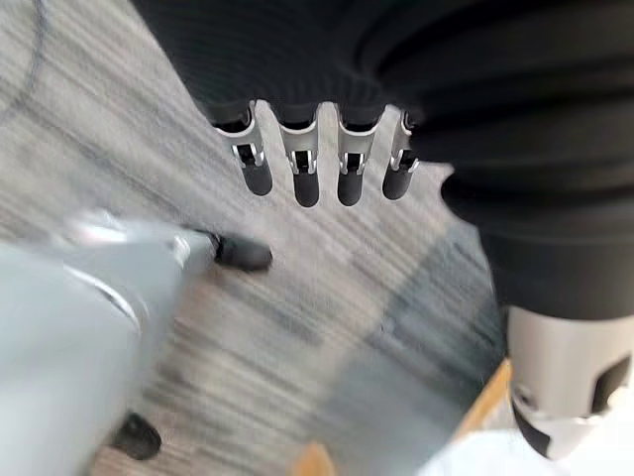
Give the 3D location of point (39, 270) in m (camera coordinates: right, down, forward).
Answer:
(-0.145, 0.007, 0.157)

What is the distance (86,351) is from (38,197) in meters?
0.492

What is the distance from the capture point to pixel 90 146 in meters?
0.484

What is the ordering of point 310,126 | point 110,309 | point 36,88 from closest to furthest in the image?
point 310,126 < point 110,309 < point 36,88

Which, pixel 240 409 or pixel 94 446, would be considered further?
pixel 240 409

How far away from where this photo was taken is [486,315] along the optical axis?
0.725 meters

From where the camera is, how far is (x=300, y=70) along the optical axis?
0.065m

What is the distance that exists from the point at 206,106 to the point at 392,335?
651 millimetres

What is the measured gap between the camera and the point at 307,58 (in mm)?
61

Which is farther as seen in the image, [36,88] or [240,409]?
[240,409]

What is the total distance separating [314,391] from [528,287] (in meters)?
0.665

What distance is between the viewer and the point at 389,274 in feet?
2.109

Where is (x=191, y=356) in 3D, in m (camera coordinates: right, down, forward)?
(-0.249, 0.190, 0.586)

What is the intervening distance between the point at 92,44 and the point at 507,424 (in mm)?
791

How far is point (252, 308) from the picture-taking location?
59.4 centimetres

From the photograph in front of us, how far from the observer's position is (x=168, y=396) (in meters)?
0.592

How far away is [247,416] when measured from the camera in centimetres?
64.0

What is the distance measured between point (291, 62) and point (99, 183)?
0.564 m

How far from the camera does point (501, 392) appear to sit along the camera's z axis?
0.437 metres

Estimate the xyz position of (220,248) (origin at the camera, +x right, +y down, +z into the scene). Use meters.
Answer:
(-0.173, -0.012, 0.519)

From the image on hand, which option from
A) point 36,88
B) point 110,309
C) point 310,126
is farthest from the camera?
point 36,88

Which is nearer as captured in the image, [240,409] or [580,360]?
[580,360]

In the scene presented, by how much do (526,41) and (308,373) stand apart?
672 millimetres
